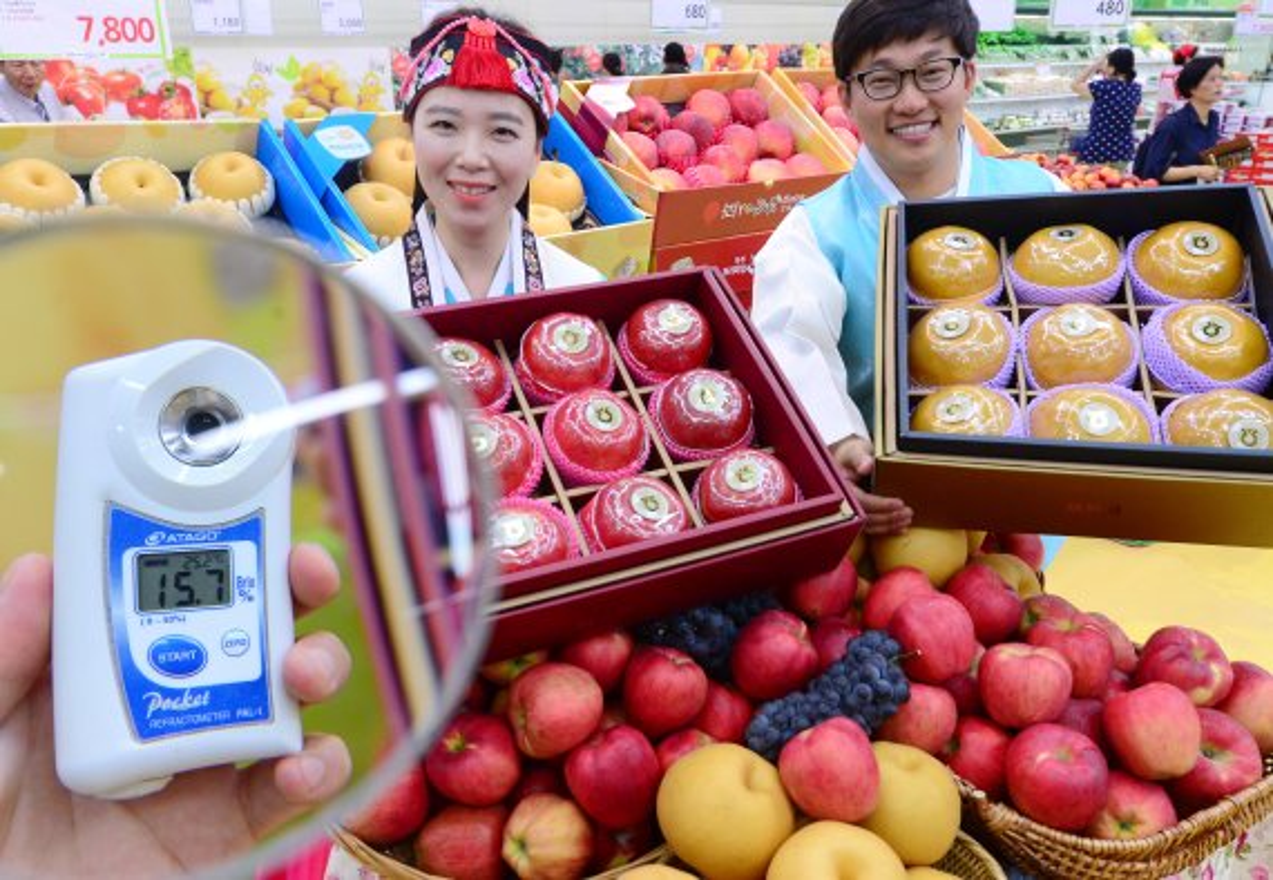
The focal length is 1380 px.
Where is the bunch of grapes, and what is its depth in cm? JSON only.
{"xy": [836, 695], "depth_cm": 115.5}
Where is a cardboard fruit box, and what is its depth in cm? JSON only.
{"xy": [702, 543], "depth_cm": 114.7}
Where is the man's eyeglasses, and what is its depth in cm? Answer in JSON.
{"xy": [896, 77], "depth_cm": 178.5}
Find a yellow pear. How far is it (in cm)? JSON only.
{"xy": [914, 802], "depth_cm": 109.3}
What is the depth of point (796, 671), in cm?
118.9
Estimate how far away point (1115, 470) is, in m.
1.233
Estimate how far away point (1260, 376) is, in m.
1.368
